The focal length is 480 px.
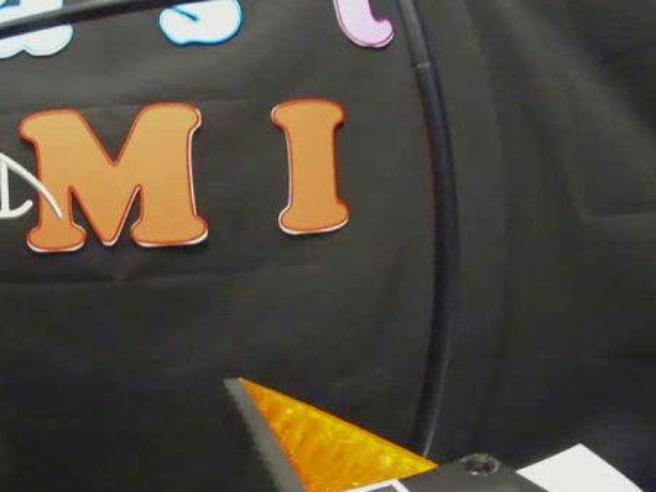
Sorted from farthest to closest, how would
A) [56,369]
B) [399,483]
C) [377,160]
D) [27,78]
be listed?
[377,160]
[56,369]
[27,78]
[399,483]

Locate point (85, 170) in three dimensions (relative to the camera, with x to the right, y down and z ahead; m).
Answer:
(-0.470, -0.168, 0.817)

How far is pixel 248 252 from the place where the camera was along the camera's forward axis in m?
0.964

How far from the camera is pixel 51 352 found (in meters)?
0.848

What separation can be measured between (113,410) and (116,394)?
0.047 m

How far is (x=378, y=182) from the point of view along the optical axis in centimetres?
105.6

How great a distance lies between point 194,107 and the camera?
0.881 metres

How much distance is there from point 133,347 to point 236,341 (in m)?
0.218

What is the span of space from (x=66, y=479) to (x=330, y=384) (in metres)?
0.672

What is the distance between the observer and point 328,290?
104.1 centimetres

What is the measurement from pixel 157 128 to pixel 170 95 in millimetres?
82

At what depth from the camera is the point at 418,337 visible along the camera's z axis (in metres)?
1.144

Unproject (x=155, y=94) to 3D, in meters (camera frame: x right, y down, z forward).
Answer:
(-0.330, -0.347, 0.850)

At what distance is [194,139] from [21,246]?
0.443 m

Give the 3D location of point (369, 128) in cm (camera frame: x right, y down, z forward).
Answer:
(10.7, -28.6, 103.7)

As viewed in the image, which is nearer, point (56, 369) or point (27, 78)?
point (27, 78)

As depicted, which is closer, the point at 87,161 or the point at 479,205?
the point at 87,161

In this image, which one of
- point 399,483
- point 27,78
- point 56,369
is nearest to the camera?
point 399,483

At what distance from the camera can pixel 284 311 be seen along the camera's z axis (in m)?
1.010

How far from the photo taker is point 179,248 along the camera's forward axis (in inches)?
35.93

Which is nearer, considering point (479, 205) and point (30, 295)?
point (30, 295)

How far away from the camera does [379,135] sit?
1.048 metres

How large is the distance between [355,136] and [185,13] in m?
0.475
